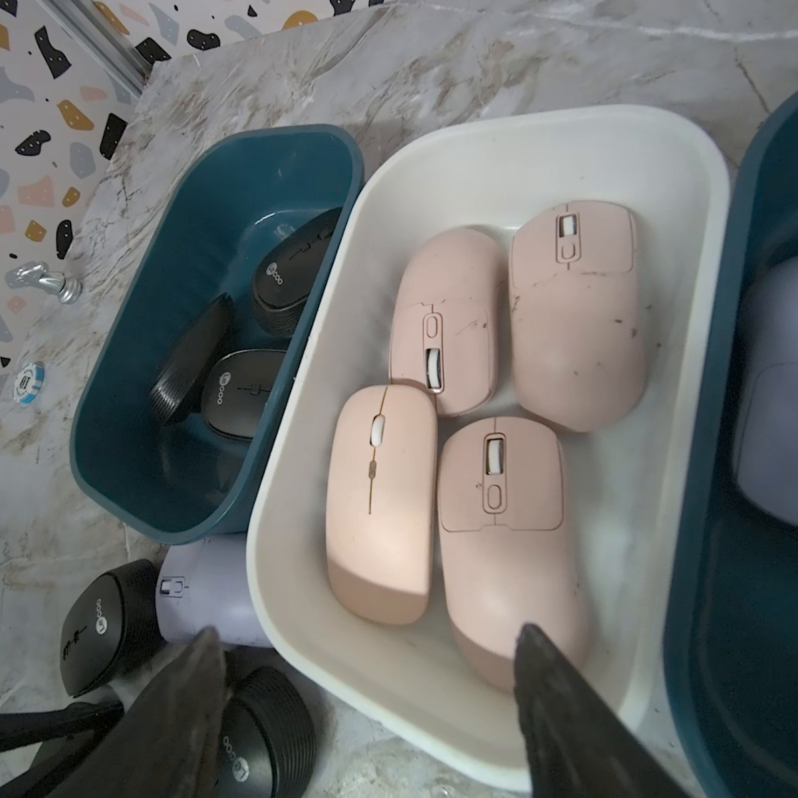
Input: Which of the black mouse at (284, 278) or the pink mouse at (510, 572) would a wiper moving downward from the image's top border reach sooner?
Output: the black mouse
Input: With one ping from a sonar on the camera, would it pick up the echo off the black mouse at (284, 278) after the one off the pink mouse at (510, 572)?
Output: yes
Input: If the pink mouse at (510, 572) were slid right in the camera's view with the gripper held still, would the two get closer?
Output: no
Input: Wiping the photo from its left edge toward its right edge, which gets reached sooner, the pink mouse at (510, 572) or the black mouse at (284, 278)?
Output: the black mouse
